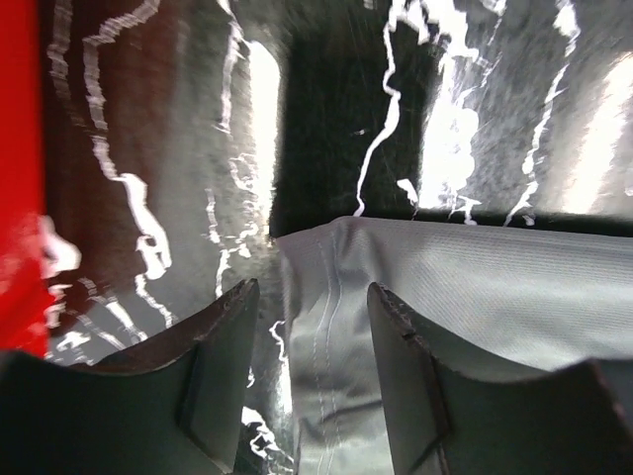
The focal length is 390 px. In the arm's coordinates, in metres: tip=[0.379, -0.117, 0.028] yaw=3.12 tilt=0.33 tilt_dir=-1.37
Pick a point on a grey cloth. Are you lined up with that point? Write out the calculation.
Grey cloth: pixel (541, 299)
Going straight down, the gripper lands at: (315, 273)
Gap right in the image ≈ 0.092 m
Gap up in the image ≈ -0.006 m
Image right, in the arm's axes = (cos(yaw), sin(yaw)) = (cos(3.12), sin(3.12)) = (-1.000, 0.022)
Image up, in the arm's axes = (-sin(yaw), cos(yaw)) = (-0.022, -1.000)
Move = gap right × image right + gap up × image up = 0.092 × (-1.000, 0.022) + (-0.006) × (-0.022, -1.000) = (-0.092, 0.008) m
Target = tip + move = (0.379, -0.117) + (-0.092, 0.008) = (0.287, -0.109) m
Distance to move = √((-0.092)² + 0.008²) = 0.092 m
Lined up (within 0.02 m)? 0.092 ≥ 0.02, so no
